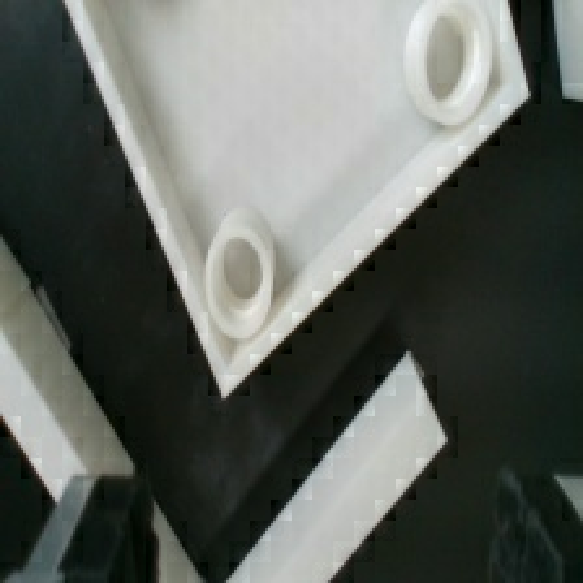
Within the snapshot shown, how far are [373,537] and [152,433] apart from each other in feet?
0.45

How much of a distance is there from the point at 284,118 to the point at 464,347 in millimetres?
125

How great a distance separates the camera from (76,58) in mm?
203

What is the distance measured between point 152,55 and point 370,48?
0.11m

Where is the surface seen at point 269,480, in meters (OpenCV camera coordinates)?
(-0.016, 0.065, 0.246)

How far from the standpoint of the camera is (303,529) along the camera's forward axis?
22.3 centimetres

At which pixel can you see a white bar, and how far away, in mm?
(365,482), 220 mm

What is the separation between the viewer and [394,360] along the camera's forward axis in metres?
0.23

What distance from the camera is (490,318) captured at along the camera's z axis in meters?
0.23

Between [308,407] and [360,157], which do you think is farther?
[308,407]

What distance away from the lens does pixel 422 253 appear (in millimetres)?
226

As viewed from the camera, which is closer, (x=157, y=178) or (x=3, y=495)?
(x=157, y=178)

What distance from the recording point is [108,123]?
20.9cm

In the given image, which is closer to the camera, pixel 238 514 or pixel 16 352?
pixel 16 352

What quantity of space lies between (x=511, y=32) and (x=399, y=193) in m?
0.06

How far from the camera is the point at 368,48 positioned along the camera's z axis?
0.20 m

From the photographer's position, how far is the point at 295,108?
0.21 m

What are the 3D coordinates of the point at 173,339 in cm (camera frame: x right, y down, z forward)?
(-6.9, 1.7, 23.0)
